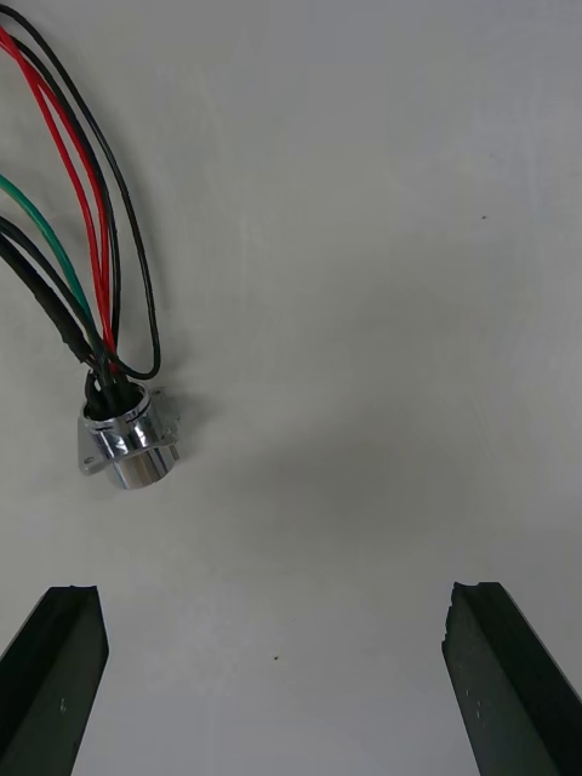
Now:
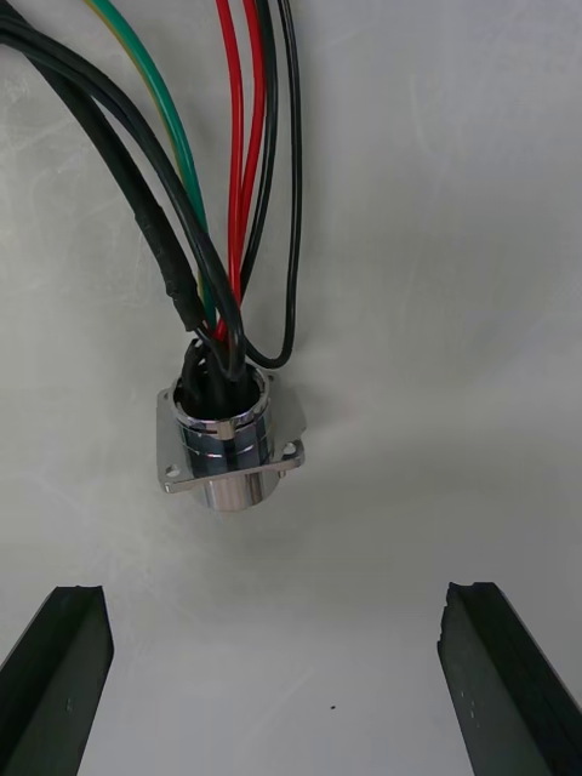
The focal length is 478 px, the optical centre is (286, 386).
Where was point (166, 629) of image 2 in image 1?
[117, 611]
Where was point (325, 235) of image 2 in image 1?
[168, 293]
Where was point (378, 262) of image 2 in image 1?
[209, 304]
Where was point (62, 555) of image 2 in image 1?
[24, 563]
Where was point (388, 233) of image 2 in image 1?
[210, 284]
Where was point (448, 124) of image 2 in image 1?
[231, 210]
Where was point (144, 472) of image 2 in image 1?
[76, 483]
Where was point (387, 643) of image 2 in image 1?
[294, 588]
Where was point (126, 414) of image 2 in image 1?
[55, 441]
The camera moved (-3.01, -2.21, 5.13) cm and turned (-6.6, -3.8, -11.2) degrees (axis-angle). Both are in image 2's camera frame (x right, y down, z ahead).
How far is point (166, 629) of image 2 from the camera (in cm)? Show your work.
Match in image 1: (117, 611)
Lens distortion: small
Corrected for the turn = (117, 611) rotated by (6.6, 3.8, 11.2) degrees = (125, 512)
Shift in y = 512 - 629 = -117 px
Pixels from centre = 512 - 386 = 126 px
Depth = (focal length * move down - pixels from centre * move ahead) / shift = (478 * (-2.21) - 126 * 5.13) / (-117) = (-1056.38 - 646.38) / (-117) = -1702.76 / (-117) = 14.6 cm
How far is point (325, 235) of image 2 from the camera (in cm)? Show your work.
Match in image 1: (168, 293)
Lens distortion: small
Corrected for the turn = (168, 293) rotated by (6.6, 3.8, 11.2) degrees = (224, 217)
Shift in x = 224 - 325 = -101 px
Pixels from centre = 224 - 286 = -62 px
Depth = (focal length * move right - pixels from centre * move ahead) / shift = (478 * (-3.01) - (-62) * 5.13) / (-101) = (-1438.78 - (-318.06)) / (-101) = -1120.72 / (-101) = 11.1 cm
